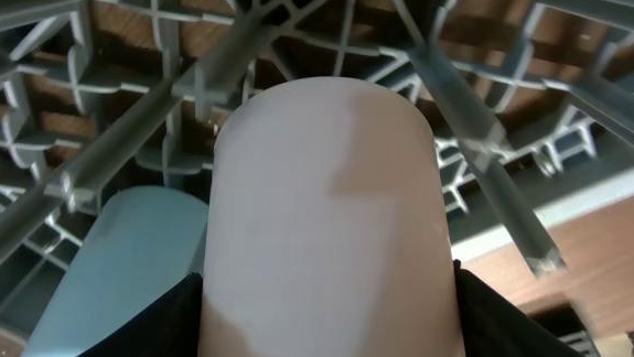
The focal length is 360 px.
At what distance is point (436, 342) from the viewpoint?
0.073 meters

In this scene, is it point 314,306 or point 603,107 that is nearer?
point 314,306

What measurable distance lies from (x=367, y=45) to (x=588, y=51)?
10.6 centimetres

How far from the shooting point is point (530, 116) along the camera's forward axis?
180 millimetres

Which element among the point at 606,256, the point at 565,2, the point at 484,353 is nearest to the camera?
the point at 484,353

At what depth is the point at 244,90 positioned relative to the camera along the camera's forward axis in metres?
0.164

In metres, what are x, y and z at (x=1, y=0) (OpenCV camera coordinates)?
(-0.099, -0.056, 0.112)

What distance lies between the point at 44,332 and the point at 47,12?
0.119 metres

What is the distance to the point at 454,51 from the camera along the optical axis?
0.166 metres

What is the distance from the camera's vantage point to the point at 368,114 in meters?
0.086

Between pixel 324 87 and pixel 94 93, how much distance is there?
135 mm

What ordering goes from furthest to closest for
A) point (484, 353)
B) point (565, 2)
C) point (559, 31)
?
point (559, 31), point (565, 2), point (484, 353)

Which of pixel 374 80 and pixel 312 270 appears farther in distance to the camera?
pixel 374 80

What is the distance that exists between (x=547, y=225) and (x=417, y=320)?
0.513ft

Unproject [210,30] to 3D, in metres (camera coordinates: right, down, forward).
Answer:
(-0.047, -0.066, 0.158)

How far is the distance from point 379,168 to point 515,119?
0.450 feet

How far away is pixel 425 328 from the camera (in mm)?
72

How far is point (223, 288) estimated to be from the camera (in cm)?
7.8

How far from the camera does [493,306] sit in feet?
0.241

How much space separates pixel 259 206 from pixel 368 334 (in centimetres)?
3.4

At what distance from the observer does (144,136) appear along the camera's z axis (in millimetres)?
138

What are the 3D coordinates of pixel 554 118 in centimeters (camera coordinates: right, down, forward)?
(11.7, -3.0, 17.3)

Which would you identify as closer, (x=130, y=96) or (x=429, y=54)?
(x=429, y=54)
